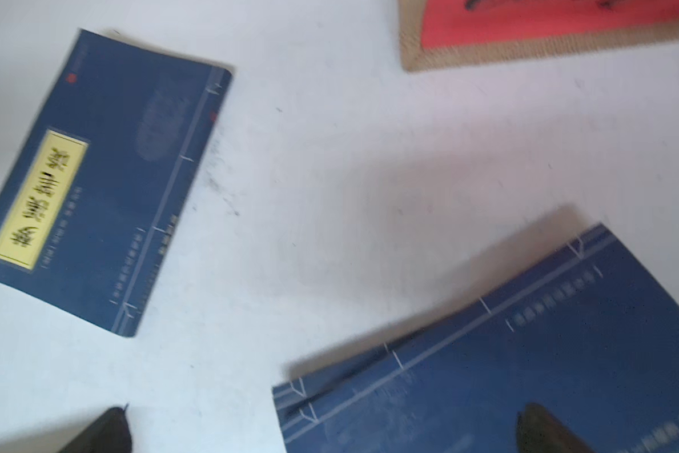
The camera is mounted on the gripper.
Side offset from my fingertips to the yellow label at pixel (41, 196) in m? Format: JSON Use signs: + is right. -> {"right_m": -0.208}
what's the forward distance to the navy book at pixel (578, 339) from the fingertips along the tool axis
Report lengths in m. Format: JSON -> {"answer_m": 0.070}
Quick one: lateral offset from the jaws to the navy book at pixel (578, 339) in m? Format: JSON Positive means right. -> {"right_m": 0.118}
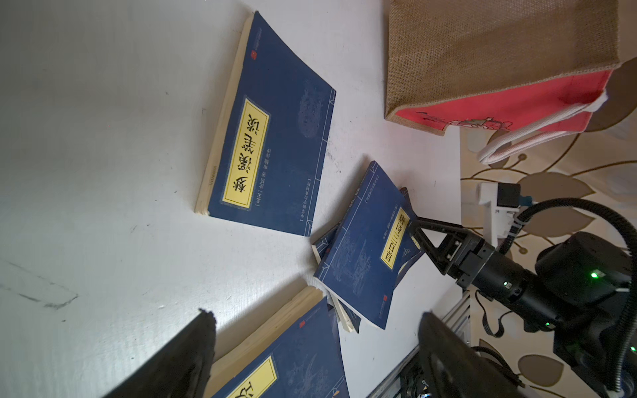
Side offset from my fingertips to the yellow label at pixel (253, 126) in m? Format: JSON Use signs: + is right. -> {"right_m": -0.062}
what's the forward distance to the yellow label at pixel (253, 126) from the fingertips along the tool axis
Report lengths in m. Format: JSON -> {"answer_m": 0.158}
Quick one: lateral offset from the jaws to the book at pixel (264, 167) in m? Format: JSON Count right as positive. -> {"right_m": -0.054}
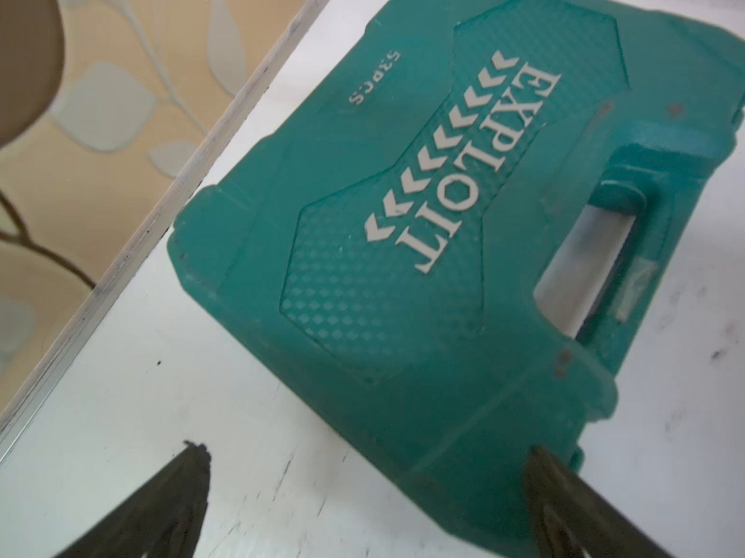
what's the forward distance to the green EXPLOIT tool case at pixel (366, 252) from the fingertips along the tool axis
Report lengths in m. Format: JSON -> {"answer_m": 0.064}
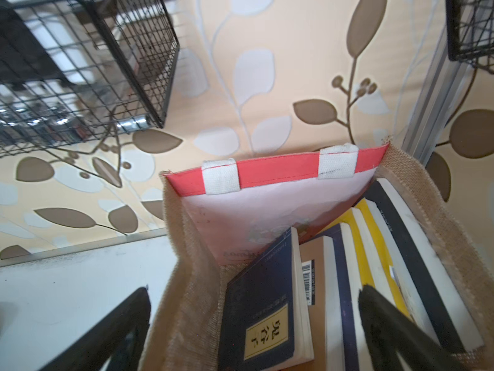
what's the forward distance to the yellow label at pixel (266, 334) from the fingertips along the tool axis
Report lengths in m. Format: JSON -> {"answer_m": 0.072}
